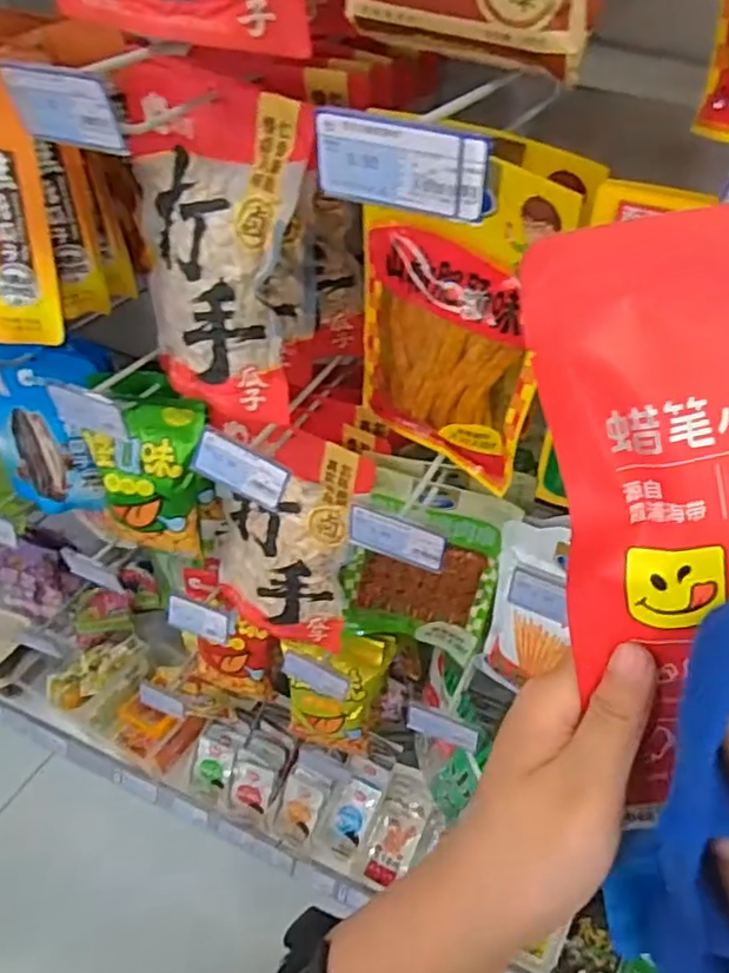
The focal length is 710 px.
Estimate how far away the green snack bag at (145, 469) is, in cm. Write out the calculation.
Endpoints: (147, 398), (147, 548)
Physical size ≈ 15.5 cm
Apparent size = 548 - 398 = 150 px
Distance = focal length * physical size / apparent size = 710 * 15.5 / 150 = 73.4 cm
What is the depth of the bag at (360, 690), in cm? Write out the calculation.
Endpoints: (345, 635), (345, 753)
Physical size ≈ 14.4 cm
Apparent size = 753 - 635 = 118 px
Distance = focal length * physical size / apparent size = 710 * 14.4 / 118 = 86.6 cm
